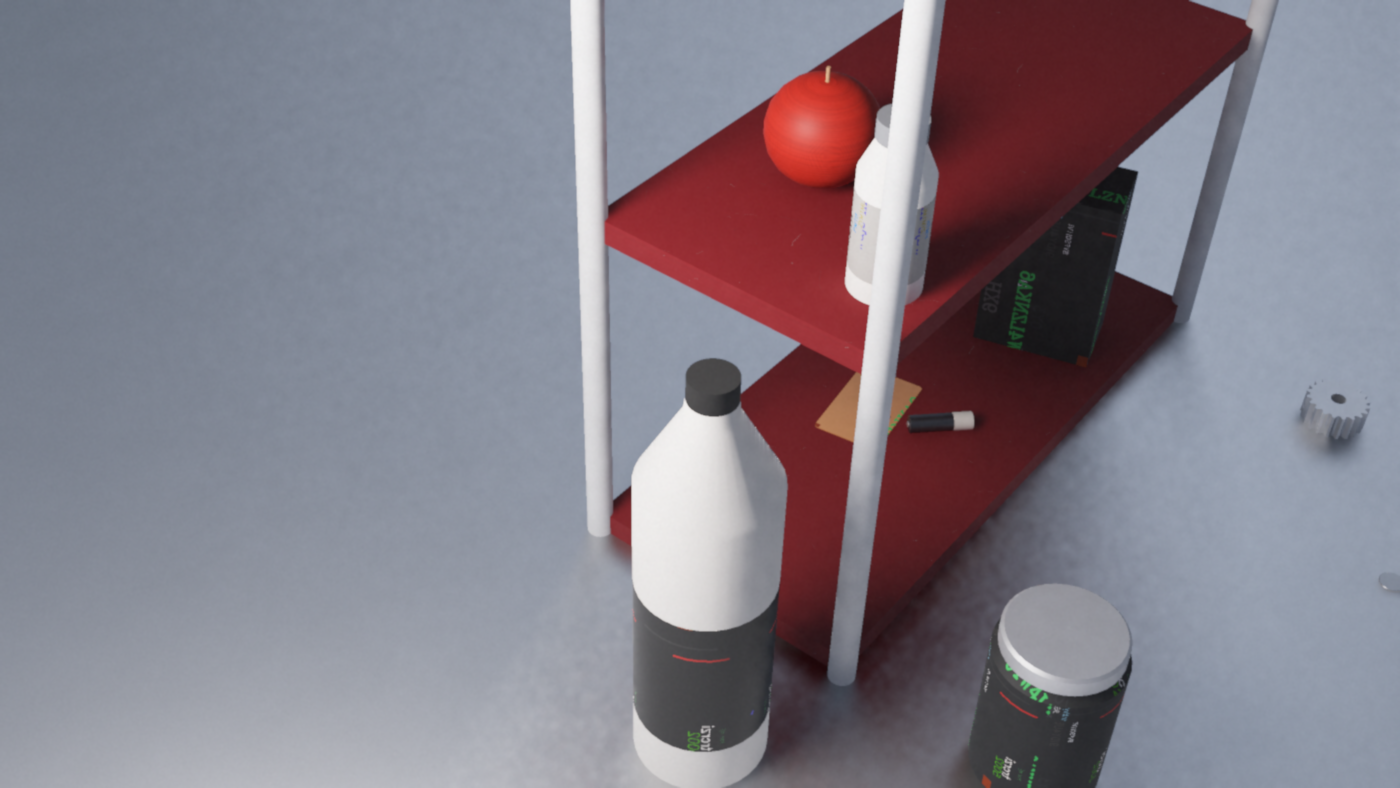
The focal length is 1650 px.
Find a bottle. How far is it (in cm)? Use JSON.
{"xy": [705, 586], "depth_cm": 92.6}
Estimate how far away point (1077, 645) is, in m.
0.98
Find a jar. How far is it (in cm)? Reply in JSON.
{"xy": [1050, 690], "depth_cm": 96.8}
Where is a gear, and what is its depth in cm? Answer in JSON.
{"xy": [1335, 408], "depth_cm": 131.2}
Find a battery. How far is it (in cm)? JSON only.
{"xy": [940, 422], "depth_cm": 127.7}
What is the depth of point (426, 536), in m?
1.22
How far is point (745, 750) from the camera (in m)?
1.04
